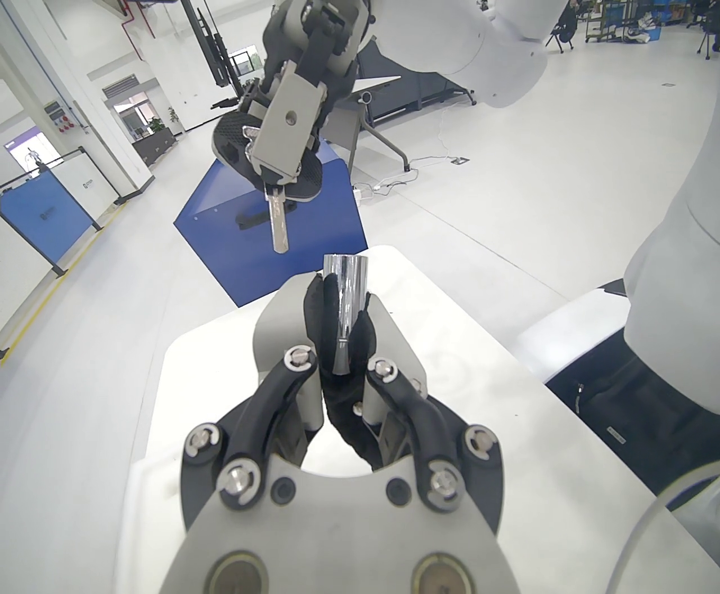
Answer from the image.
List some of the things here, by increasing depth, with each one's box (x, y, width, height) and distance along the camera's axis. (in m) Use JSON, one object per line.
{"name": "blue partition panel", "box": [175, 142, 192, 165], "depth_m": 0.602}
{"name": "white partition panel", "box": [52, 152, 67, 68], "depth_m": 4.003}
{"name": "dark grey cabinet", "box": [133, 128, 44, 38], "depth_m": 5.722}

